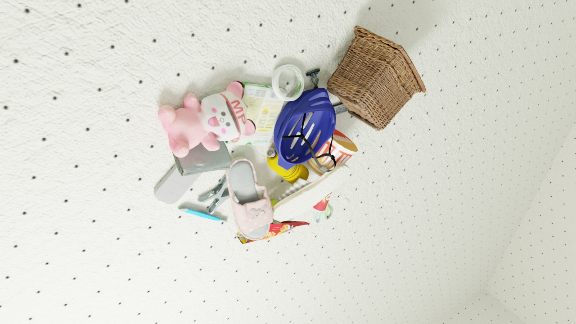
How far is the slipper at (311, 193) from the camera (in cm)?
123.5
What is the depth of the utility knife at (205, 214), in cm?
118.4
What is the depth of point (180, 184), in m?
1.054
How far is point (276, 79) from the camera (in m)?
1.054
